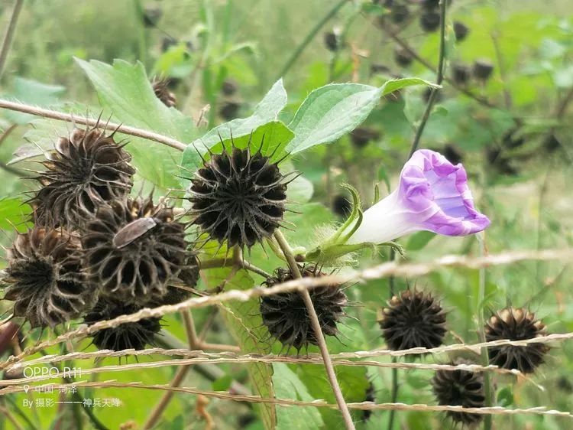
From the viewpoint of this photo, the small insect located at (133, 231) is 176 mm away.
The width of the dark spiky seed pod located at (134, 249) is 20 mm.
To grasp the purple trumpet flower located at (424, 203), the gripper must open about 17 mm.
